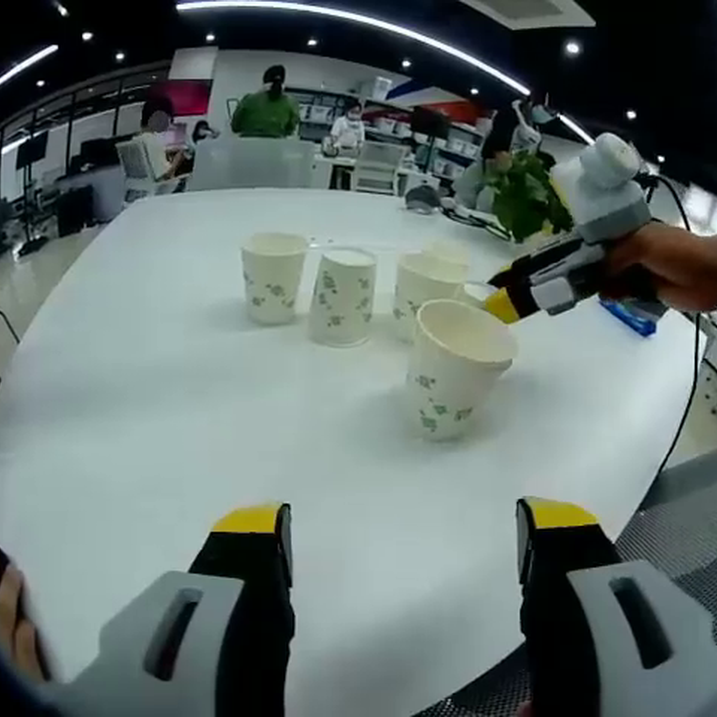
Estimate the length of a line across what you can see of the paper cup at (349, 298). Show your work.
Actual span ~ 5.7 cm
Edges: (314, 294), (372, 301)
Span in the image = sqrt((372 - 314)**2 + (301 - 294)**2) = 58 px
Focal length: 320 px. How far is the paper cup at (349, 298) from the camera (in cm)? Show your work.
Depth = focal length * actual span / span in the image = 320 * 5.7 / 58 = 31.4 cm
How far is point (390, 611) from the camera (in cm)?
13.7
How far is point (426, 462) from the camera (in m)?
0.232
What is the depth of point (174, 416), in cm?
19.9
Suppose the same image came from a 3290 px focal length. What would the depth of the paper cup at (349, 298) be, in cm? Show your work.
Depth = focal length * actual span / span in the image = 3290 * 5.7 / 58 = 323.3 cm
